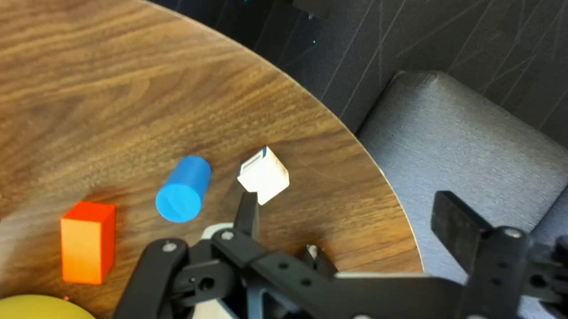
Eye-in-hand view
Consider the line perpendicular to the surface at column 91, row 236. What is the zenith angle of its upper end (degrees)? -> 2°
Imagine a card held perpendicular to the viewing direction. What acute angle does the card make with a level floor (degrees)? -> 20°
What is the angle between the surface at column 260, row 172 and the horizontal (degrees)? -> 3°
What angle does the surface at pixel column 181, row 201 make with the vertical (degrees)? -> 89°
